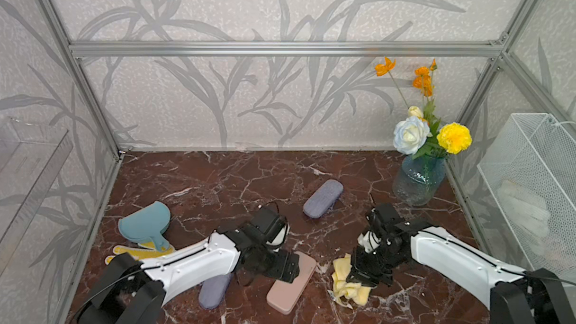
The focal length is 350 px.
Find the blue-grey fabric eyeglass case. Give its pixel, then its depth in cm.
(212, 290), 87.7 cm
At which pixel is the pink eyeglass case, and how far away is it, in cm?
(283, 295), 87.8 cm
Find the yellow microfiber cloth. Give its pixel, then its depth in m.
(343, 290), 0.816 m
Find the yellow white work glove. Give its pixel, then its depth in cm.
(146, 249), 97.9 cm
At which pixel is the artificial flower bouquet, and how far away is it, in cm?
(436, 142), 86.1 cm
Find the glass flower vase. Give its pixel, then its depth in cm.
(418, 178), 100.8 cm
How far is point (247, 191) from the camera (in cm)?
112.4
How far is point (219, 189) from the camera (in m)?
1.13
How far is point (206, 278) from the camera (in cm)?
56.1
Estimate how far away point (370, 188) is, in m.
1.13
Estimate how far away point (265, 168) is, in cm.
118.5
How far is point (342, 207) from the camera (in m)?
1.08
